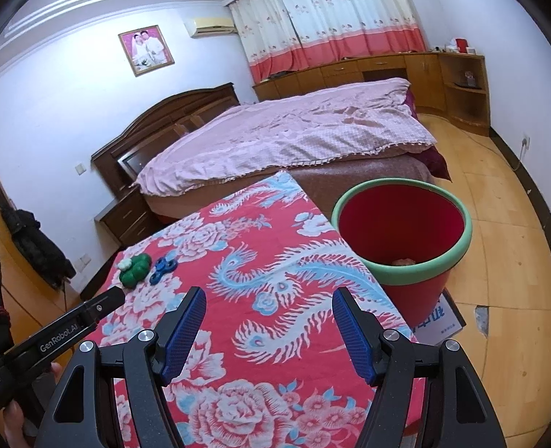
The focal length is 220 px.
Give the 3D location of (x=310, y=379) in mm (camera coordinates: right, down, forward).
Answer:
(34, 147, 175)

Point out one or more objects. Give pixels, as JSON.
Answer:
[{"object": "small pale scrap", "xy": [402, 261]}]

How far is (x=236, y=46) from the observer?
104.96 inches

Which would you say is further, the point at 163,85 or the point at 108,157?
the point at 163,85

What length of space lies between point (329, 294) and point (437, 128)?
2345mm

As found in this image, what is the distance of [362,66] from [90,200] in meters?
3.314

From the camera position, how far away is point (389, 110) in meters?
0.681

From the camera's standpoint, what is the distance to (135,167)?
1.724 m

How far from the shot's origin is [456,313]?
1.158 feet

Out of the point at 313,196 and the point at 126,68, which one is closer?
the point at 313,196

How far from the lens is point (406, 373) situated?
5.1 centimetres

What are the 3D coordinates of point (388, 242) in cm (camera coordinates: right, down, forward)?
(26.2, 4.1, 47.4)

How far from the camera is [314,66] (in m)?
2.466

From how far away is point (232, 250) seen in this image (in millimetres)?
381

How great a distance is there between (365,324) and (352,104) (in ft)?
4.381

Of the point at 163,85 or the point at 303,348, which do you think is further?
the point at 163,85

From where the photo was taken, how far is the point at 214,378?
0.204m

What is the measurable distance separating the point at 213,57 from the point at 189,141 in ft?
5.404
